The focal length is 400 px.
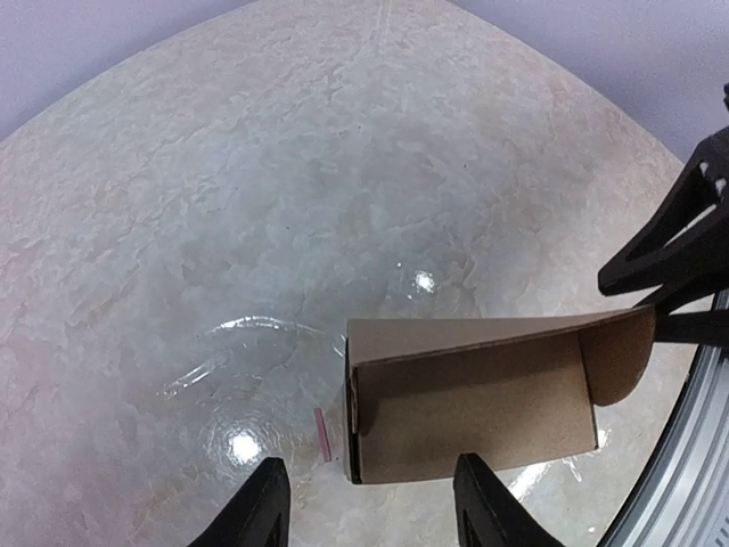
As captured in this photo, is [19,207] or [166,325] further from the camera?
[19,207]

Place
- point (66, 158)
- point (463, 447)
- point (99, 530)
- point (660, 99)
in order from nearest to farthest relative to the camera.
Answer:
point (463, 447) → point (99, 530) → point (66, 158) → point (660, 99)

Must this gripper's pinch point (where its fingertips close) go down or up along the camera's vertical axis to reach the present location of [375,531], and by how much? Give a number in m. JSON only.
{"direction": "down", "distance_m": 0.106}

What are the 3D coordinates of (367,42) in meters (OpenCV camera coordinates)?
(0.002, -0.287, 0.443)

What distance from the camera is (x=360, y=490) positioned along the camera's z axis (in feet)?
0.73

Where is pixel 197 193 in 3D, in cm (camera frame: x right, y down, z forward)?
(-14.3, -6.9, 31.7)

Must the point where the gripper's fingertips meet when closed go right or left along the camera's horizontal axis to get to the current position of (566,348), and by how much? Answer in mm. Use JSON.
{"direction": "right", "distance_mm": 88}

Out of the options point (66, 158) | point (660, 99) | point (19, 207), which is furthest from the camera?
point (660, 99)

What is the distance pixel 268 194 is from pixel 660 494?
0.40 m

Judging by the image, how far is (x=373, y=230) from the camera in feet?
1.02

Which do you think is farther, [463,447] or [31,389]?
[31,389]

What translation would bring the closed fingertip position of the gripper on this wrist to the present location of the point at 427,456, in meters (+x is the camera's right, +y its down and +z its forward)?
(0.023, 0.020, 0.050)

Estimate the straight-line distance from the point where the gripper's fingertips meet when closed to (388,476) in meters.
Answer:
0.05

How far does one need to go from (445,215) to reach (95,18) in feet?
1.60

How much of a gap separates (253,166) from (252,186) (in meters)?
0.02

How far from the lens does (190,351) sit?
255mm

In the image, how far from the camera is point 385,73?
1.350ft

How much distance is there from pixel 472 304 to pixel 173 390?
0.719 feet

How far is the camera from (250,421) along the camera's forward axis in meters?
0.24

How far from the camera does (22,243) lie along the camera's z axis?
28.0 centimetres

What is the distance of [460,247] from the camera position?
311 millimetres

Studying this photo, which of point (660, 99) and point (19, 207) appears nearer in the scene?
point (19, 207)

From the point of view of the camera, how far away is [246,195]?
1.043ft

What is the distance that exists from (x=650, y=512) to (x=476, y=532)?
0.27 metres

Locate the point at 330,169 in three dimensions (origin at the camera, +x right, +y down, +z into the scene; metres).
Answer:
(-0.030, -0.090, 0.337)

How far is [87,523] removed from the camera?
0.620 ft
